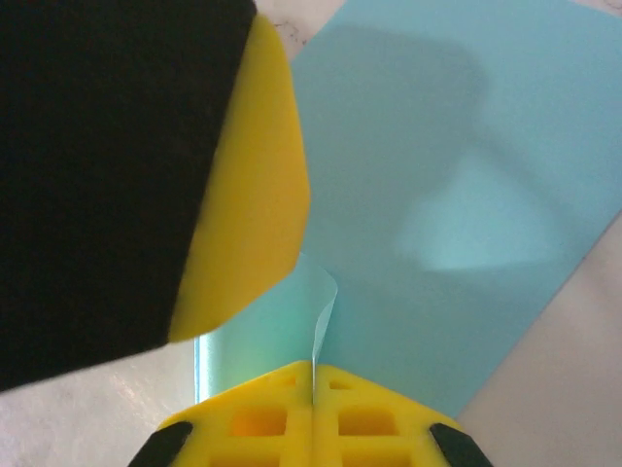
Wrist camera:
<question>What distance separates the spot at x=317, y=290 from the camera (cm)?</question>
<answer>It's roughly 10.2 cm from the lens.</answer>
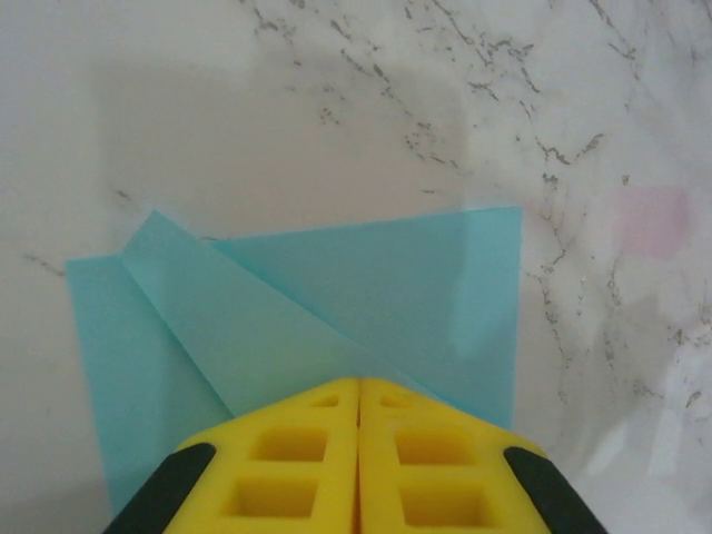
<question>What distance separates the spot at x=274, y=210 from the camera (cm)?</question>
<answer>It's roughly 7.7 cm from the lens.</answer>
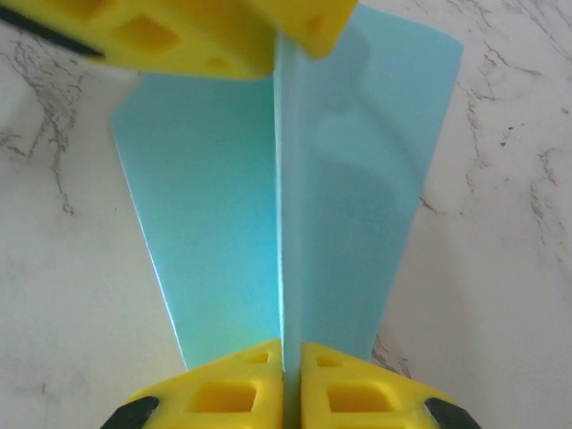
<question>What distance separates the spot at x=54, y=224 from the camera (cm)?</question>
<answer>It's roughly 9.9 cm from the lens.</answer>
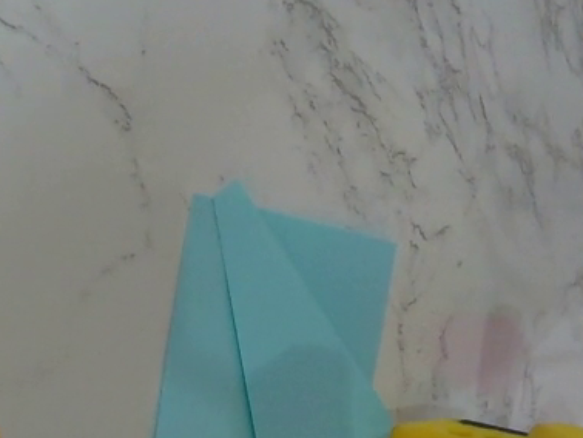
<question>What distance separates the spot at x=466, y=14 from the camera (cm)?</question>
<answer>It's roughly 25.9 cm from the lens.</answer>
